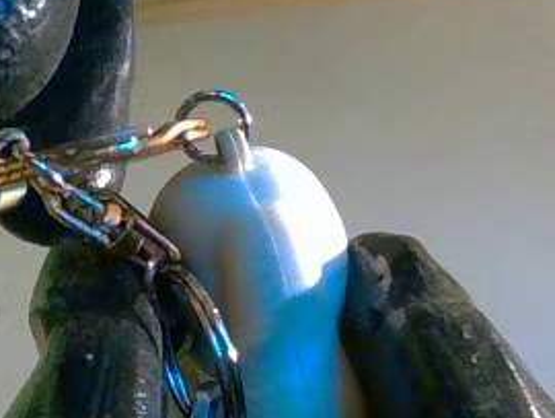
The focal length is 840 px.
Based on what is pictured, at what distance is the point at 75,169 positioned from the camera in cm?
9.2

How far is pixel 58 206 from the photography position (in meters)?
0.086

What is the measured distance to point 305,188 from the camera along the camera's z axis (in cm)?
9.4

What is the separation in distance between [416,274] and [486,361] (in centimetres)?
1.5

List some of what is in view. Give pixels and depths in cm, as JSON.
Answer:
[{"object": "white charm", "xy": [270, 307], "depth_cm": 8.4}]

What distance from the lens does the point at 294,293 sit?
0.278 ft

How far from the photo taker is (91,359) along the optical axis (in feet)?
0.228

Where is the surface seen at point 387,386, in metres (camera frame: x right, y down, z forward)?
(0.010, 0.016, 0.077)

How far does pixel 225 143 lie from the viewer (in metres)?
0.095

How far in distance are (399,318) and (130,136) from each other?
0.131 ft

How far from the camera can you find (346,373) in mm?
83

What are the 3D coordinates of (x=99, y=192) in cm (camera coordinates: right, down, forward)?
(-2.0, -0.2, 8.9)

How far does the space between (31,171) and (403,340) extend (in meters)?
0.043

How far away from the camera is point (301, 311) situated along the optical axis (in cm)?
8.4
